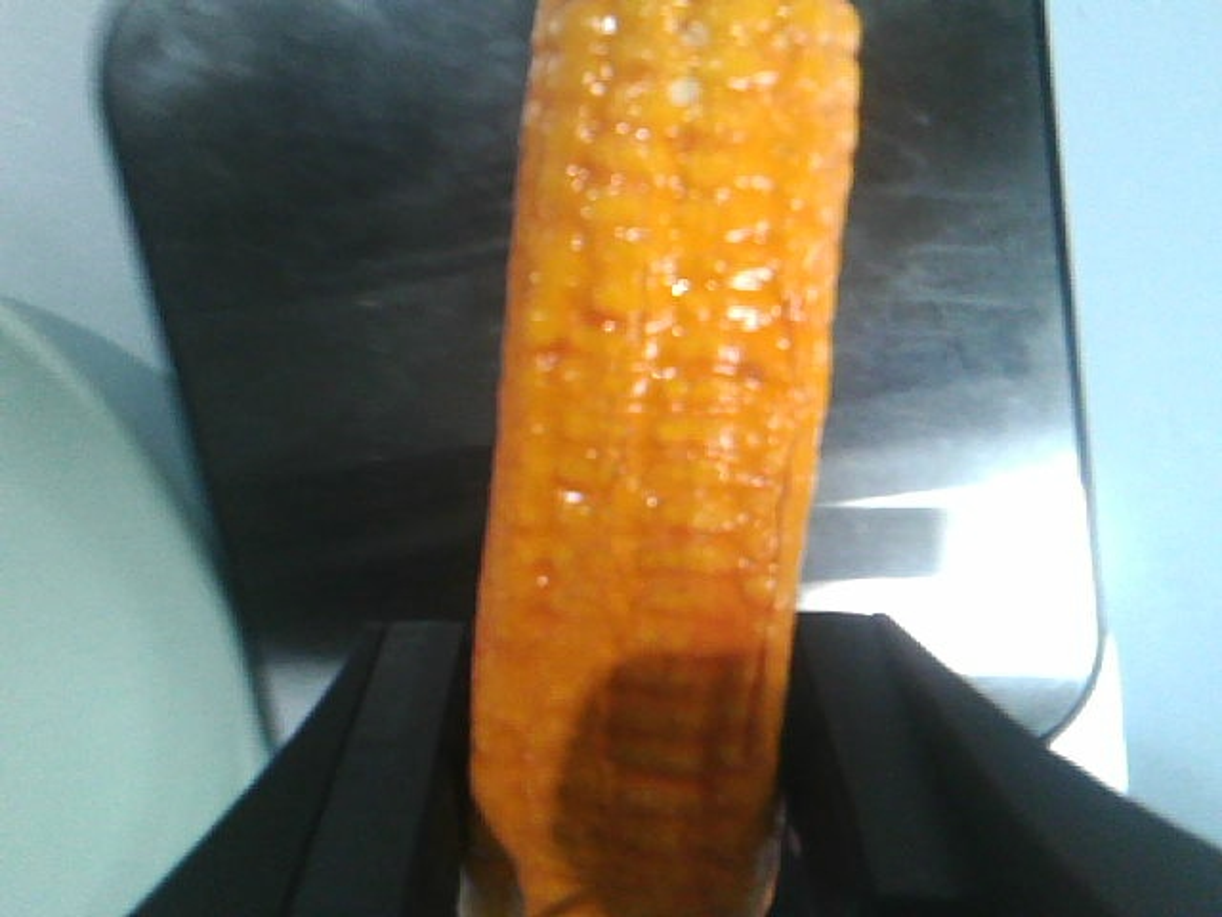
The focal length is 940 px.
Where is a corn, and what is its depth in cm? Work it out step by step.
Location: (690, 128)
Edge pixels: (497, 443), (815, 472)
Apparent span = √((815 - 497)² + (472 - 443)²) = 319 px
Real span ≈ 3.1 cm
Distance from the camera = focal length × real span / apparent span = 940 × 3.1 / 319 = 9.1 cm
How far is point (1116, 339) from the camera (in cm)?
17.6
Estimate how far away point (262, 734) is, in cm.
16.8
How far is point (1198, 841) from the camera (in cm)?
6.9
